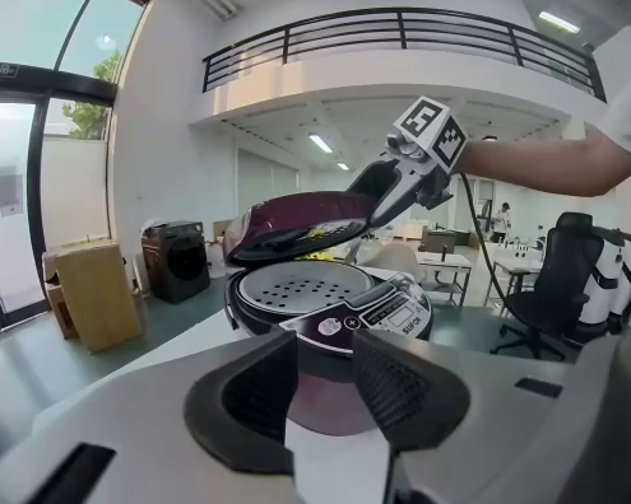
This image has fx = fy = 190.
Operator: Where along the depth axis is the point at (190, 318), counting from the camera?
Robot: about 1690 millimetres
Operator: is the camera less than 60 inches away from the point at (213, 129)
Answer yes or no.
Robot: no
